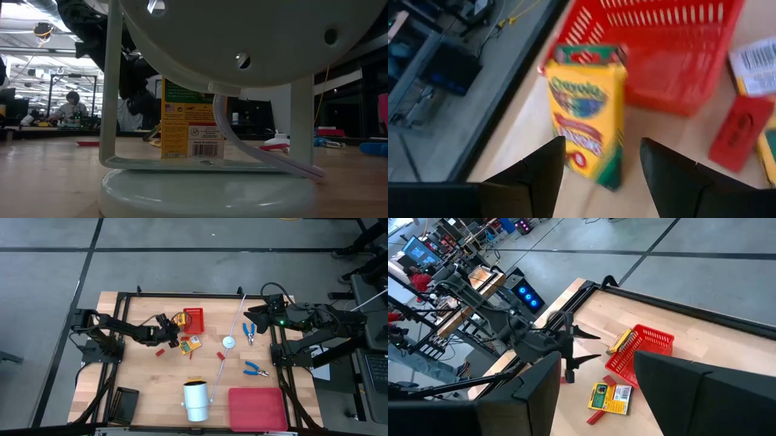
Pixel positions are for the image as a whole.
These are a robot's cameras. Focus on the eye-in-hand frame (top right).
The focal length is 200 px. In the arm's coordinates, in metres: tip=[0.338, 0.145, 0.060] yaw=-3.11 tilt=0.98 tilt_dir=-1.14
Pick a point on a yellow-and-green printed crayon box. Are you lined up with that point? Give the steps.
Yellow-and-green printed crayon box: pixel (588, 118)
Going straight down, the gripper lands at: (640, 171)
Error right in the image ≈ -0.021 m
Error up in the image ≈ 0.033 m
Image right, in the arm's axes = (cos(yaw), sin(yaw)) = (cos(-3.11), sin(-3.11)) = (-1.000, -0.032)
Image up, in the arm's axes = (-sin(yaw), cos(yaw)) = (0.032, -1.000)
Move = error right × image right + error up × image up = -0.021 × (-1.000, -0.032) + 0.033 × (0.032, -1.000) = (0.022, -0.032) m
Target = tip + move = (0.338, 0.145) + (0.022, -0.032) = (0.360, 0.113) m
Length of the move = √(0.022² + (-0.032)²) = 0.039 m
Lined up (within 0.02 m)? 0.039 ≥ 0.02, so no
